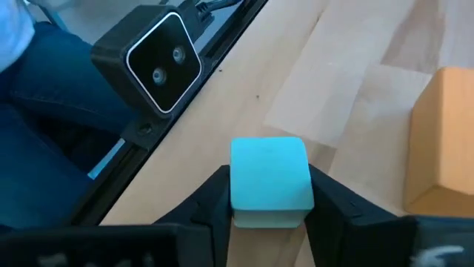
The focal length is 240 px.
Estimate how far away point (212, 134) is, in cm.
14.1
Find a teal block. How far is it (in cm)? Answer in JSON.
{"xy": [272, 200], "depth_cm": 8.6}
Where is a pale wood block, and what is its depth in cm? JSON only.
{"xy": [440, 181], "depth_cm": 8.3}
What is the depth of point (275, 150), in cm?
9.7
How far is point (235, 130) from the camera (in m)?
0.141
